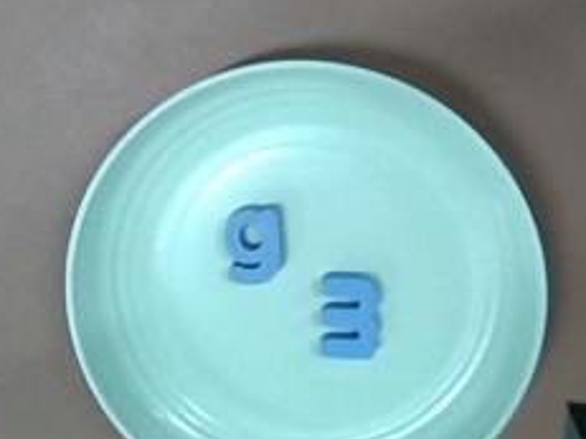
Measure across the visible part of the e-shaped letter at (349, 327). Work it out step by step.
Physical size ≈ 3.8 cm
Endpoints: (348, 359), (352, 273)
Apparent size = √((352 − 348)² + (359 − 273)²) = 86 px
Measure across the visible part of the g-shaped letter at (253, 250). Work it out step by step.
Physical size ≈ 3.4 cm
Endpoints: (253, 206), (253, 282)
Apparent size = 282 − 206 = 76 px
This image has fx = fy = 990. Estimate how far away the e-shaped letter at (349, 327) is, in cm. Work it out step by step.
Depth = focal length × physical size ÷ apparent size = 990 × 3.8 ÷ 86 = 43.7 cm
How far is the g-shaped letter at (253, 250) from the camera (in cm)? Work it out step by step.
Depth = focal length × physical size ÷ apparent size = 990 × 3.4 ÷ 76 = 44.3 cm
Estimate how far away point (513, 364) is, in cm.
41.2
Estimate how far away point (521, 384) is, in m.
0.406
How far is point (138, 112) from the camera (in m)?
0.427
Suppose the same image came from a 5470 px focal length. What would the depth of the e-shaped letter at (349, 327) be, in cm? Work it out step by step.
Depth = focal length × physical size ÷ apparent size = 5470 × 3.8 ÷ 86 = 241.7 cm
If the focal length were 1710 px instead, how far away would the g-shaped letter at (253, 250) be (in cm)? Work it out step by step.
Depth = focal length × physical size ÷ apparent size = 1710 × 3.4 ÷ 76 = 76.5 cm
